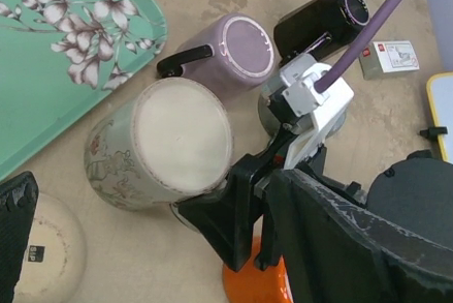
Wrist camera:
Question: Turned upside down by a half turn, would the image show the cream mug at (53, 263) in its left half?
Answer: no

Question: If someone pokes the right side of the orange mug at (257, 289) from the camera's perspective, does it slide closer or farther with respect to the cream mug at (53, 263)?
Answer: closer

